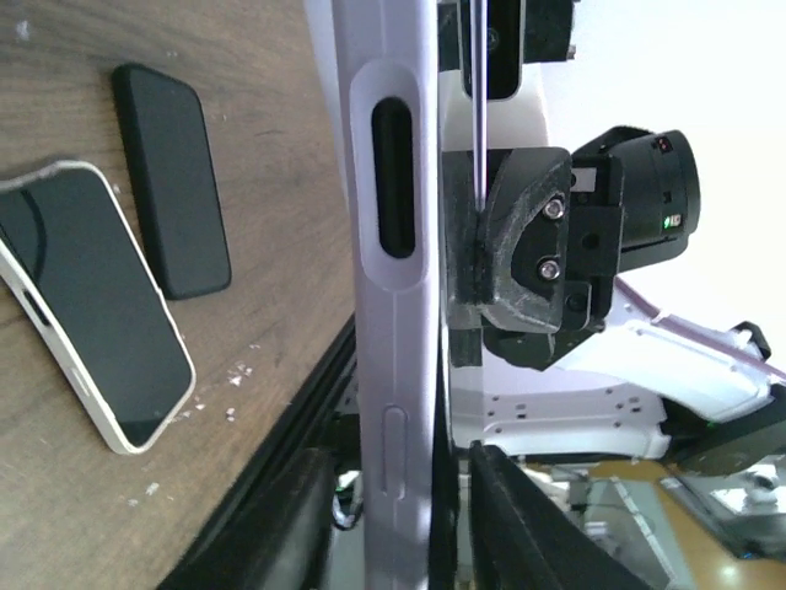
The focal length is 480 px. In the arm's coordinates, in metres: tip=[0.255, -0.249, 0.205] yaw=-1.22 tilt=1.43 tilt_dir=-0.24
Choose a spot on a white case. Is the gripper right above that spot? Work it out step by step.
White case: at (12, 271)
Spot straight below the gripper: left of the picture
Error right in the picture: about 0.029 m
Error up in the picture: about 0.099 m
Picture right, in the arm's axes = (cos(yaw), sin(yaw)) = (cos(-1.22), sin(-1.22)) = (0.344, -0.939)
Picture up, in the arm's axes = (-sin(yaw), cos(yaw)) = (0.939, 0.344)
Move = error right * picture right + error up * picture up = 0.029 * (0.344, -0.939) + 0.099 * (0.939, 0.344) = (0.103, 0.007) m
New position = tip + move = (0.255, -0.249) + (0.103, 0.007) = (0.358, -0.242) m
Length of the move = sqrt(0.103^2 + 0.007^2) = 0.103 m
Lined up (within 0.02 m)? 0.103 >= 0.02, so no
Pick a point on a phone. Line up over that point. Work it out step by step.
Phone: at (75, 269)
Spot straight below the gripper: left of the picture
Error right in the picture: about 0.056 m
Error up in the picture: about 0.117 m
Picture right, in the arm's axes = (cos(yaw), sin(yaw)) = (cos(-1.22), sin(-1.22)) = (0.344, -0.939)
Picture up, in the arm's axes = (-sin(yaw), cos(yaw)) = (0.939, 0.344)
Move = error right * picture right + error up * picture up = 0.056 * (0.344, -0.939) + 0.117 * (0.939, 0.344) = (0.129, -0.012) m
New position = tip + move = (0.255, -0.249) + (0.129, -0.012) = (0.384, -0.261) m
Length of the move = sqrt(0.129^2 + (-0.012)^2) = 0.130 m
Lined up already (within 0.02 m)? 0.130 >= 0.02, so no
